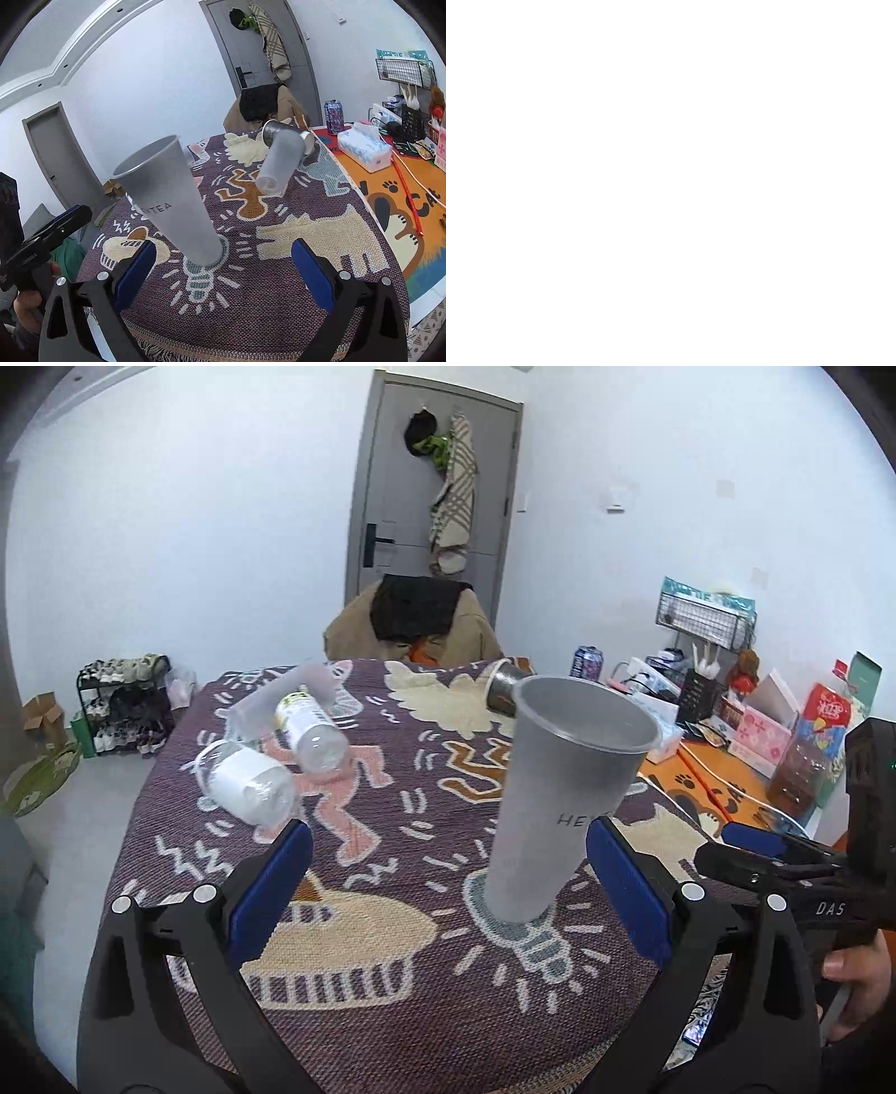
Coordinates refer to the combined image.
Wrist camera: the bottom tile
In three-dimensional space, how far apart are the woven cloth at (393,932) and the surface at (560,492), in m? 1.75
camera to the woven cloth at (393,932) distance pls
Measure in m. 0.23
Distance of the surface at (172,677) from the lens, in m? 1.43
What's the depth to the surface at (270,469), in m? 1.19
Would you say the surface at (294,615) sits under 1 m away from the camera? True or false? false
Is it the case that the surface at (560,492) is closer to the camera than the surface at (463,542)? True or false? true
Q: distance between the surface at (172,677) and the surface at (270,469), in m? 1.21
